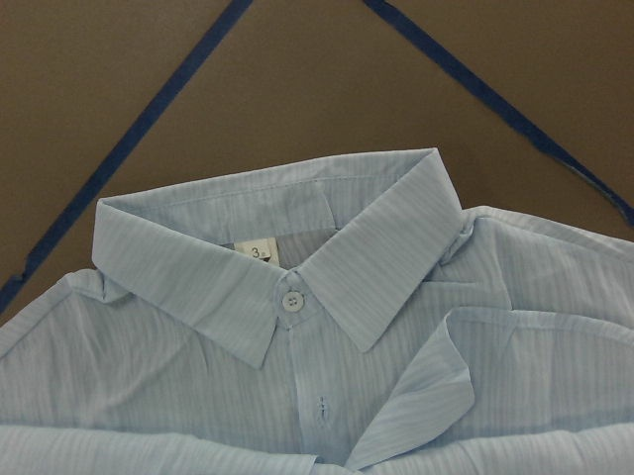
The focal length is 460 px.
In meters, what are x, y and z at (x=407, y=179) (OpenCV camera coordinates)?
(0.051, -0.032, 0.263)

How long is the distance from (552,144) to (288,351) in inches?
7.70

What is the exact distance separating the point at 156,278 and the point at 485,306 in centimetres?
19.6

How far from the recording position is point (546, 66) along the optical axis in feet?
0.866

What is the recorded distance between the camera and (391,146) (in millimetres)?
270

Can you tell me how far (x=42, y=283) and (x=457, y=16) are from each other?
29.5 centimetres

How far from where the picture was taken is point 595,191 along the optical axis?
0.866 feet

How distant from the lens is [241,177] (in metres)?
0.269

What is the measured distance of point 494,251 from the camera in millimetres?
266

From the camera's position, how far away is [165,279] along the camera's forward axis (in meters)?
0.274

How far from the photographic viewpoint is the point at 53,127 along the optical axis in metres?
0.277

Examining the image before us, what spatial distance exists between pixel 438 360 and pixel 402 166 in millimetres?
115

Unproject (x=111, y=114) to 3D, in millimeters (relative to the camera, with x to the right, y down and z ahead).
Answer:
(-124, -73, 275)

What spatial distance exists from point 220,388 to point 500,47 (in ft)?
0.851

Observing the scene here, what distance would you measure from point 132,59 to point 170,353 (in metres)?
0.178

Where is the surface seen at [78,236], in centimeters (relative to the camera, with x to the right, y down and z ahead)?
(-14.5, 0.0, 27.8)

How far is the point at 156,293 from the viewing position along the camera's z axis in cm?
27.4

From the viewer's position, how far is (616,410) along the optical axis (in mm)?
265
